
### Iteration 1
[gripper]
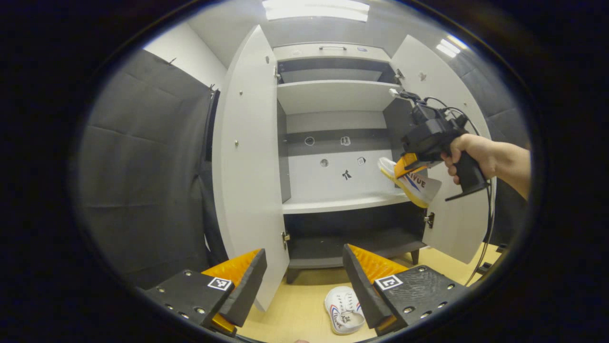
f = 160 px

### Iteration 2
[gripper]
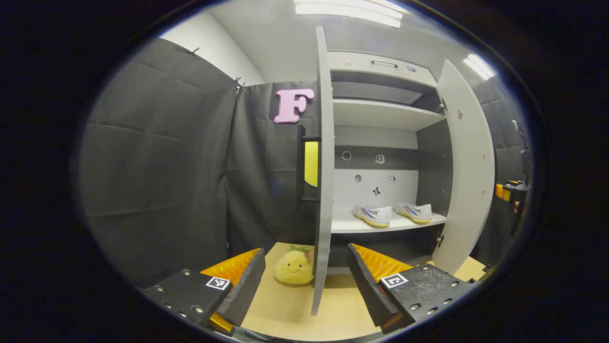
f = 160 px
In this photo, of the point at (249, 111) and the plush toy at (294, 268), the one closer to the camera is the plush toy at (294, 268).
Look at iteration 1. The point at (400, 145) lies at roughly 55 centimetres from the camera.
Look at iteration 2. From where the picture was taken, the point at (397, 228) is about 43 centimetres away.
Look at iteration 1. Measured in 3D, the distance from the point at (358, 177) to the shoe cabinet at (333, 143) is 21 centimetres.
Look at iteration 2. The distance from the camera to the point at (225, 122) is 102 centimetres.
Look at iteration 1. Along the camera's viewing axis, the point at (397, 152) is 58 centimetres out.
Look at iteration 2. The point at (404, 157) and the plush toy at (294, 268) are 84 centimetres apart.
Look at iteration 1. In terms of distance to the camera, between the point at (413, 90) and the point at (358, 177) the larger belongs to the point at (358, 177).
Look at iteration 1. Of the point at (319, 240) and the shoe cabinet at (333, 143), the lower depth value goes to the point at (319, 240).
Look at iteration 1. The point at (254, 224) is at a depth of 23 centimetres.
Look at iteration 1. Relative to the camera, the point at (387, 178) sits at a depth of 63 centimetres.
